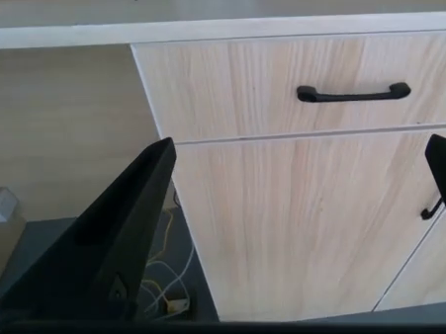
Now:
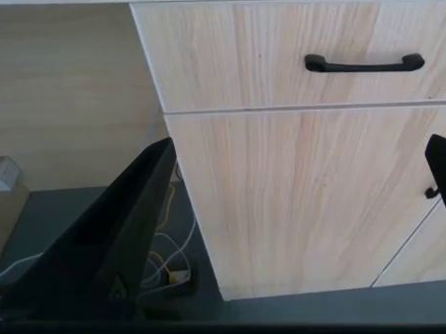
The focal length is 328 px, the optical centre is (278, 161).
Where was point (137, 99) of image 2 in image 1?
[136, 128]
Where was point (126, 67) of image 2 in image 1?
[125, 97]
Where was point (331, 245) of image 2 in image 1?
[330, 269]
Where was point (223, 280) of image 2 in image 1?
[222, 308]
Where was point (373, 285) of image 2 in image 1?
[375, 309]
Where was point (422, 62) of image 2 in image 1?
[409, 90]
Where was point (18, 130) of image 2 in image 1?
[17, 161]
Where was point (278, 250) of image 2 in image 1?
[277, 276]
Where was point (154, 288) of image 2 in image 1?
[152, 318]
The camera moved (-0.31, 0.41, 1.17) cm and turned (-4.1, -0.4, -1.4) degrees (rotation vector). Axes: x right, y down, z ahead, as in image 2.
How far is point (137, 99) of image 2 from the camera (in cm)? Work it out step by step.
Same point in image 1: (136, 128)
Lens distortion: small
With the camera's turn undone = (136, 128) rotated by (4.1, 0.4, 1.4) degrees = (138, 101)
Shift in y = 101 - 99 = 2 px, too small to triangulate
Depth by eye ≈ 100.3 cm
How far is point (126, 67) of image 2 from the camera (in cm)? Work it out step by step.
Same point in image 1: (125, 97)
Lens distortion: small
With the camera's turn undone = (125, 97) rotated by (4.1, 0.4, 1.4) degrees = (127, 69)
Shift in y = 69 - 67 = 2 px, too small to triangulate
Depth by eye ≈ 91.1 cm
